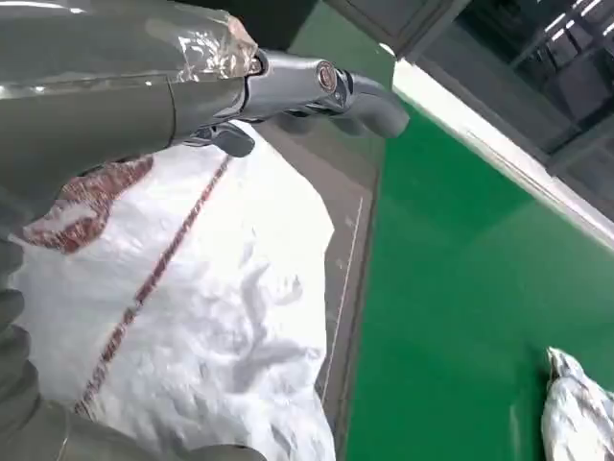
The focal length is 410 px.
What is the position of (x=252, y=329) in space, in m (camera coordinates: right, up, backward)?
(-0.033, -0.061, -0.252)

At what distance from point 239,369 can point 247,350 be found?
0.043 feet

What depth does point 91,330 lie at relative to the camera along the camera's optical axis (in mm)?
200

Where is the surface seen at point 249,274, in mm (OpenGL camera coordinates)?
(-38, -29, -275)

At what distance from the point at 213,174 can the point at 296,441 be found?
0.189m

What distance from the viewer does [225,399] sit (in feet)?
0.706

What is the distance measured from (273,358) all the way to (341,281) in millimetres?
90

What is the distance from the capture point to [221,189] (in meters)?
0.301

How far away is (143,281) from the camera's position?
0.753ft

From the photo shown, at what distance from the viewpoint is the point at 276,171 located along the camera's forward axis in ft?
1.135

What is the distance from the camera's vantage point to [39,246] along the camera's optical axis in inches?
8.13

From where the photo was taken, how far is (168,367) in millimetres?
211

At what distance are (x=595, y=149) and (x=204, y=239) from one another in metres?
2.974

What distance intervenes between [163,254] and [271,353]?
8.9 centimetres

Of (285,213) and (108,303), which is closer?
(108,303)

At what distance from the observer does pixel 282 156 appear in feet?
1.189

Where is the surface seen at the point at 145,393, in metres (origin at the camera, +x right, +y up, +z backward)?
(-0.079, -0.079, -0.197)

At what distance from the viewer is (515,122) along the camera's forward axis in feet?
8.862

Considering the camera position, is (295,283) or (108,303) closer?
(108,303)

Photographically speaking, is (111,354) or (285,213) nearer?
(111,354)

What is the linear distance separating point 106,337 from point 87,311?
1.6cm
